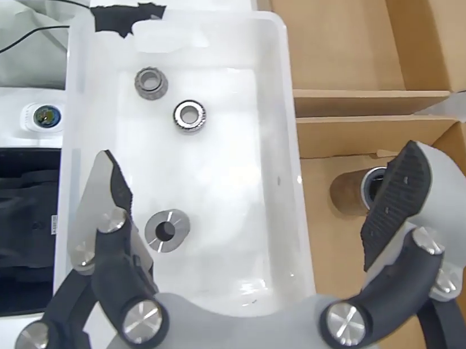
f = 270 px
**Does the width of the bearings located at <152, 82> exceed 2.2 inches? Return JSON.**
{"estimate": false}

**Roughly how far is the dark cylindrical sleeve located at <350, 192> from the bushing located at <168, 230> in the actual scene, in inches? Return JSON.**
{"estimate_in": 7.4}

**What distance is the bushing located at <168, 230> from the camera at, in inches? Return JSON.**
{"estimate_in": 10.2}

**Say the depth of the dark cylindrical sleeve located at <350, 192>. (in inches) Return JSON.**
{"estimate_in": 11.1}

